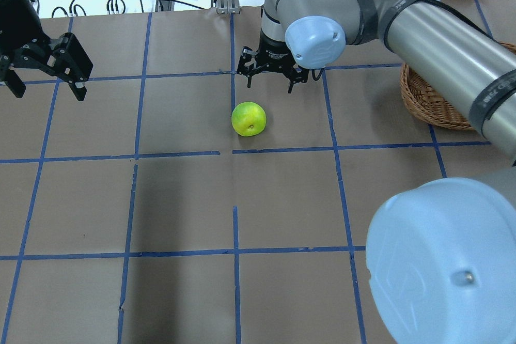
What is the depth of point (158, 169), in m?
0.875
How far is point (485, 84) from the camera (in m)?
0.358
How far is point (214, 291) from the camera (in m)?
0.752
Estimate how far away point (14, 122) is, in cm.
95.2
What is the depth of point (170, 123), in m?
0.927
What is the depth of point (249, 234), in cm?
79.8
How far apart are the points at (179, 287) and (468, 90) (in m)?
0.626
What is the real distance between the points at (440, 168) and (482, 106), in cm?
54.4
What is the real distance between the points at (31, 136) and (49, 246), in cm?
30.6
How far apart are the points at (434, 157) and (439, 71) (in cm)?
50.8
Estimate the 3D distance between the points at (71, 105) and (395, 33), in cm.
80.6
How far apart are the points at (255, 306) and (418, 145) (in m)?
0.535
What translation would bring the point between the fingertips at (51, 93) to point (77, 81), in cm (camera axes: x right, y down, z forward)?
5.2, -0.9, -3.7
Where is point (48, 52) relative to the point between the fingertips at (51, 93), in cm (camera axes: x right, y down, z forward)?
3.7, -3.4, -8.5
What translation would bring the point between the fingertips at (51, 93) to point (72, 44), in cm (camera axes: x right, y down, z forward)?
6.5, -4.3, -8.5
